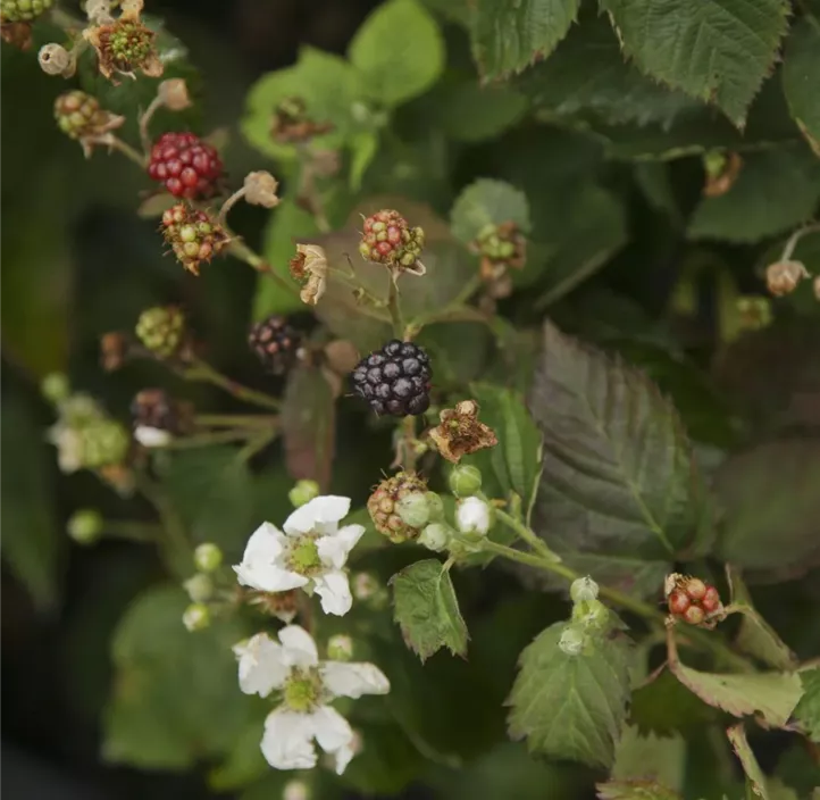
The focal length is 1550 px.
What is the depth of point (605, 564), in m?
0.372
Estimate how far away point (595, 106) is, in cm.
38.6
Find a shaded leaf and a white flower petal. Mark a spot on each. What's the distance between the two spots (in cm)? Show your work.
Shaded leaf: at (571, 699), depth ≈ 34.4 cm
White flower petal: at (353, 678), depth ≈ 34.6 cm
Difference across the image ≈ 4.9 cm
Depth difference = 34.6 - 34.4 = 0.2 cm
Total distance = sqrt(difference across the image^2 + depth difference^2) = sqrt(4.9^2 + 0.2^2) = 4.9 cm
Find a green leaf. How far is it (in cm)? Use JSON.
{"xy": [611, 458], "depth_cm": 37.5}
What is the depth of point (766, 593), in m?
0.429
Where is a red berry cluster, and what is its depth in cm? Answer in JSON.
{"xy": [185, 165], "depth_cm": 33.7}
